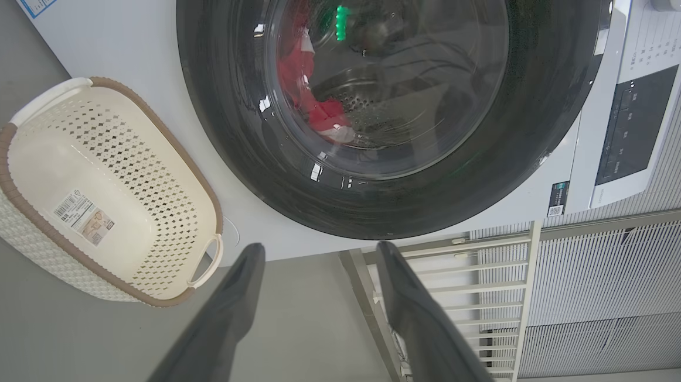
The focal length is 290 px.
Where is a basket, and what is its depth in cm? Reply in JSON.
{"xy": [91, 192], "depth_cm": 46.3}
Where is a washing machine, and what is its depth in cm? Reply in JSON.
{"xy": [409, 121], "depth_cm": 46.1}
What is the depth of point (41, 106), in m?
0.275
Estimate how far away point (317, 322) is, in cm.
127.4
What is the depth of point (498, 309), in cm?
205.6
